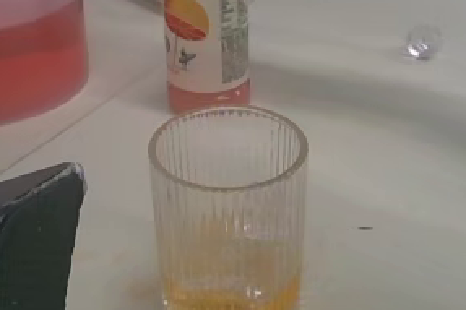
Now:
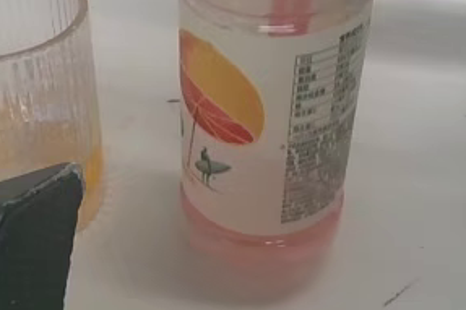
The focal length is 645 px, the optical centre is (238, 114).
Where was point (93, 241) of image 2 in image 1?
out of view
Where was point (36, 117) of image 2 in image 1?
[254, 237]
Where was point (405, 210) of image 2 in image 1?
out of view
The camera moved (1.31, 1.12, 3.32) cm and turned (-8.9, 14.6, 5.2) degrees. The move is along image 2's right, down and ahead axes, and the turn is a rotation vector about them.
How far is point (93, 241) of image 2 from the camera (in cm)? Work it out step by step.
Match in image 1: out of view, so can't triangulate
Depth ≈ 27.0 cm
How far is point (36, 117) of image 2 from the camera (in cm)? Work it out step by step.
Match in image 1: (254, 237)
Lens distortion: small
Corrected for the turn = (254, 237) rotated by (8.9, -14.6, -5.2) degrees = (95, 142)
Disparity in x = 95 − 36 = 59 px
Pixels from centre = 95 − 238 = -143 px
Depth = (focal length × move right − pixels from centre × move ahead) ÷ disparity = (645 × 1.31 − (-143) × 3.32) ÷ 59 = (844.95 − (-474.76)) ÷ 59 = 1319.71 ÷ 59 = 22.4 cm
